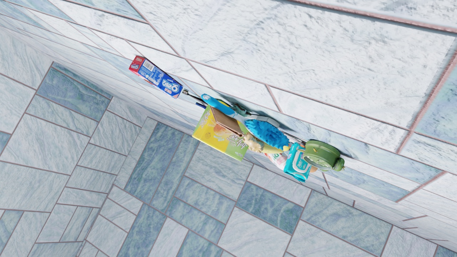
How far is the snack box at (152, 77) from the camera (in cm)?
113.9
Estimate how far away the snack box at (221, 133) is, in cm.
120.5
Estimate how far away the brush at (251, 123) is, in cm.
105.7
